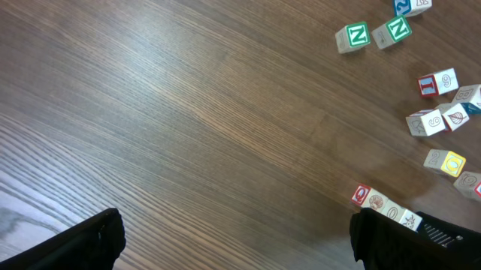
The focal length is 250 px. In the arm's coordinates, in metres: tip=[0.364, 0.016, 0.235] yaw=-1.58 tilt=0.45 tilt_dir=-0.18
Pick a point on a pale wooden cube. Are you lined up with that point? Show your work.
Pale wooden cube: pixel (426, 124)
Where the gripper would land: (225, 157)
Offset right in the image ≈ 0.277 m
Offset up in the image ≈ 0.047 m
Image right, in the arm's axes = (cos(yaw), sin(yaw)) = (cos(-1.58), sin(-1.58)) = (-0.009, -1.000)
Image up, in the arm's axes = (-sin(yaw), cos(yaw)) = (1.000, -0.009)
Move = offset right × image right + offset up × image up = 0.277 × (-0.009, -1.000) + 0.047 × (1.000, -0.009) = (0.045, -0.277) m
New position = tip + move = (0.364, 0.016) + (0.045, -0.277) = (0.409, -0.261) m
Length of the move = √(0.045² + (-0.277)²) = 0.281 m
Lined up (within 0.02 m)? 0.281 ≥ 0.02, so no
